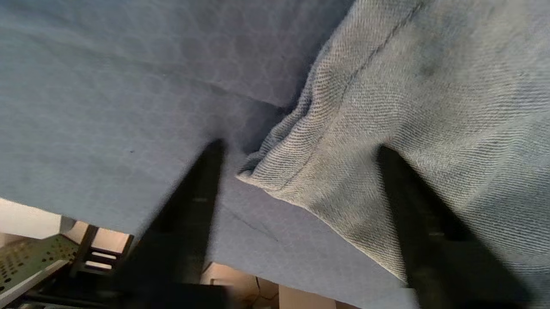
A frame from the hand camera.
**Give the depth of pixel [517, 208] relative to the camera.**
13.1 centimetres.

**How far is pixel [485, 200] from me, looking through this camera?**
It's 13.1 centimetres away.

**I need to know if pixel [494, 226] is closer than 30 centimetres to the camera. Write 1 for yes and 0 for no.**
1

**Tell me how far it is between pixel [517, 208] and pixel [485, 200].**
Roughly 1.6 centimetres in a straight line.

